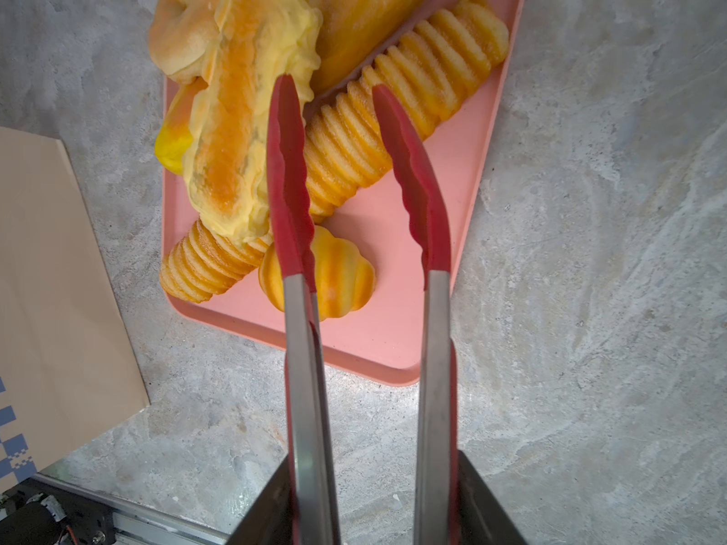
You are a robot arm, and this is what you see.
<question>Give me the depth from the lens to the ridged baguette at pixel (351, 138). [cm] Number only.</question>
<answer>21.5</answer>
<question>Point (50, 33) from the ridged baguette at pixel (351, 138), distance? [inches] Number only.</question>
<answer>13.5</answer>
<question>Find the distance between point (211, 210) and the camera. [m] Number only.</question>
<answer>0.213</answer>
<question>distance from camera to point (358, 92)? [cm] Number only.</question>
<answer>21.0</answer>
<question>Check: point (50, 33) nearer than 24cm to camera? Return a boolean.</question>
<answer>False</answer>
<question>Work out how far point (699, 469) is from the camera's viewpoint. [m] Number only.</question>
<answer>0.203</answer>
